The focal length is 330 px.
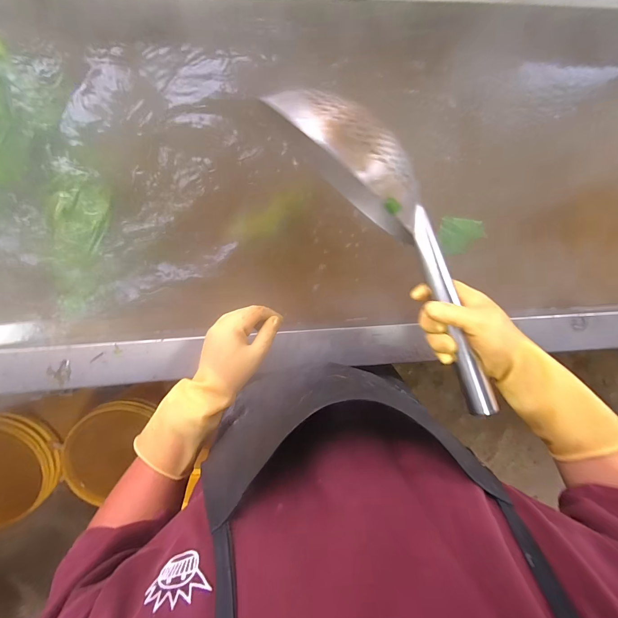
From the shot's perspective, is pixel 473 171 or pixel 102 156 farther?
pixel 473 171

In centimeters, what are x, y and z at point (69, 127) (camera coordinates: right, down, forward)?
(-38.6, -29.3, 53.2)

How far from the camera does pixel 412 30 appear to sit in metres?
0.55

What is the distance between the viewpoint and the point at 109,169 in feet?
1.80

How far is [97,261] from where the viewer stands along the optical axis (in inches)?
22.02

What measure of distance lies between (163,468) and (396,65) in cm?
71.6

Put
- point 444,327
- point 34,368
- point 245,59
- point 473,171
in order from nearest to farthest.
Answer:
point 444,327 → point 34,368 → point 245,59 → point 473,171

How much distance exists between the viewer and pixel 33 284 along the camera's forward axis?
529 mm

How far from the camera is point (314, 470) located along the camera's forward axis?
10.56 inches

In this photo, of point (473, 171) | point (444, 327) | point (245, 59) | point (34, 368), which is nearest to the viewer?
point (444, 327)

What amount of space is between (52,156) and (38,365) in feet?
1.09

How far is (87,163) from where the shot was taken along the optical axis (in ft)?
1.78

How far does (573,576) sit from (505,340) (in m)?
0.21

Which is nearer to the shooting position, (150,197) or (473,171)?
(150,197)

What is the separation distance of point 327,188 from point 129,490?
1.756 ft

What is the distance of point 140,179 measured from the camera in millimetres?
556

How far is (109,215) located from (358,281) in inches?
17.68

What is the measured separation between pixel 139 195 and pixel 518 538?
0.65 metres

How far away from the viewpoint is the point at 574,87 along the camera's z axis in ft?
2.12

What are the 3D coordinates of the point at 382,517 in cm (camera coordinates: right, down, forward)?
(4.9, 14.0, 22.2)

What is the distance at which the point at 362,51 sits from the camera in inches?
22.07

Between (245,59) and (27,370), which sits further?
(245,59)

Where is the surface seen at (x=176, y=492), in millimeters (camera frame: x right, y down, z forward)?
(-144, 200, 362)
